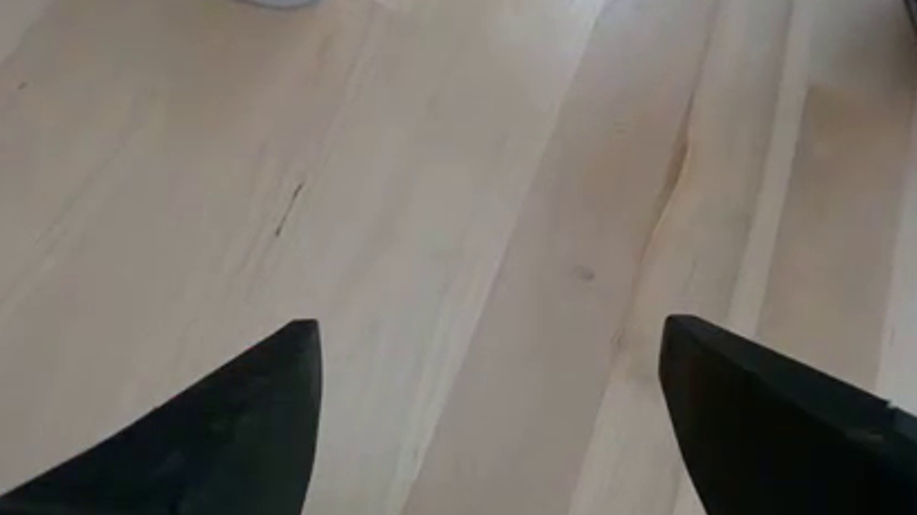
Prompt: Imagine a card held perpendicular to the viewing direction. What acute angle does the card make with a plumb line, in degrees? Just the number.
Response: 66

